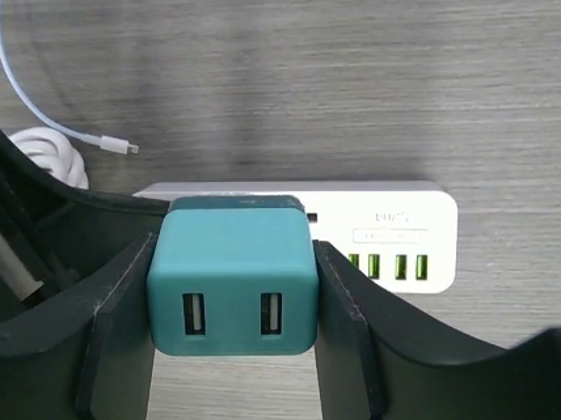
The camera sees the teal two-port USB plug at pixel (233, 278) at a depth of 12 centimeters.
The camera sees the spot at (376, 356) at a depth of 8 centimeters.
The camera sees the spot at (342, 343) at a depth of 10 centimeters.
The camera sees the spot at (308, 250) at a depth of 13 centimeters.
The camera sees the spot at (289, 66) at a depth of 26 centimeters.
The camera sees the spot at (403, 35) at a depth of 25 centimeters.
